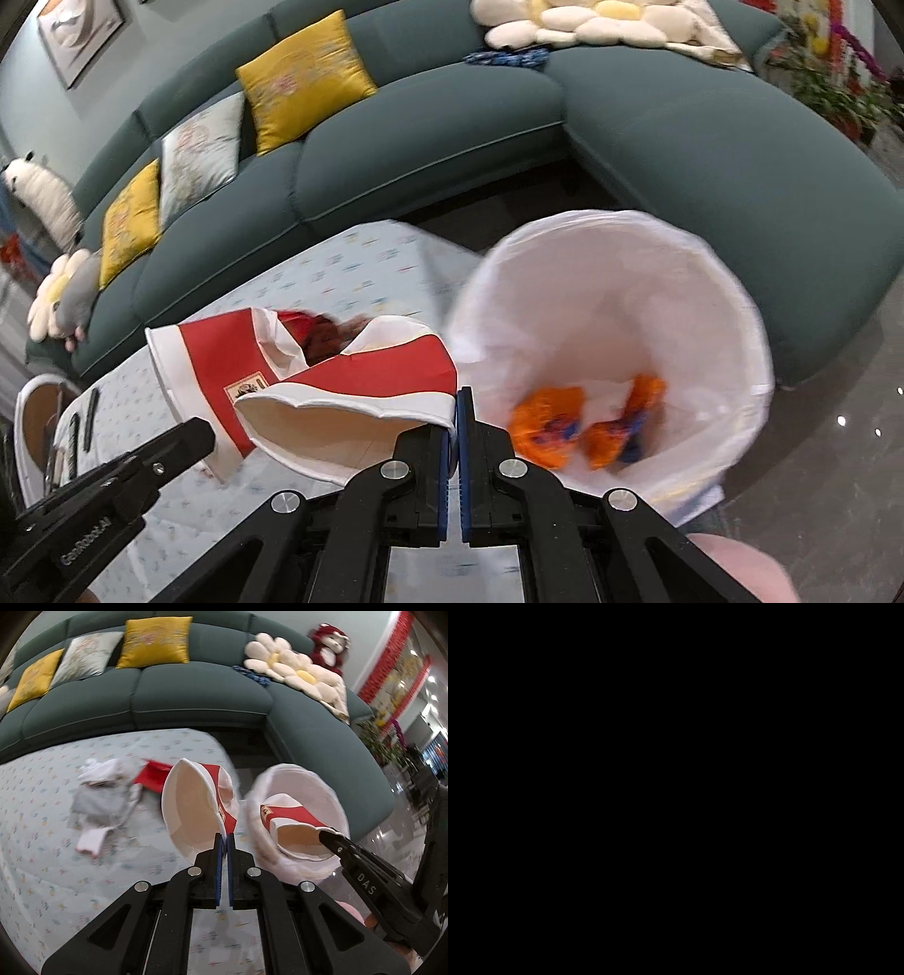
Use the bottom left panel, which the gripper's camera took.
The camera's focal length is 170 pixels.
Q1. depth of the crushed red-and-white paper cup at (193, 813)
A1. 14.8 centimeters.

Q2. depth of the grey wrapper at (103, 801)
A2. 22.6 centimeters.

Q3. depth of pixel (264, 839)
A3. 26.4 centimeters.

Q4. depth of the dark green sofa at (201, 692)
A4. 68.1 centimeters.

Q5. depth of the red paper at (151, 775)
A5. 29.0 centimeters.

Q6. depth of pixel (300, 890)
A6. 6.5 centimeters.

